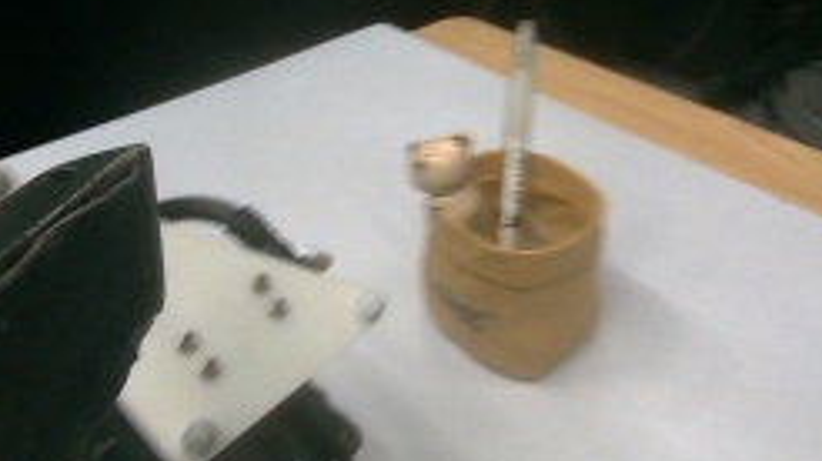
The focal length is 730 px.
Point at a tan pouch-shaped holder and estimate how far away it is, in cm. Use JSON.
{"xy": [512, 295], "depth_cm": 29.8}
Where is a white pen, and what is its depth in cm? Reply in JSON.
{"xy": [509, 175], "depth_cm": 33.4}
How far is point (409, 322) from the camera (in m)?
0.360
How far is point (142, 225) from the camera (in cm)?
8.3
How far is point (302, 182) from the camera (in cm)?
47.1
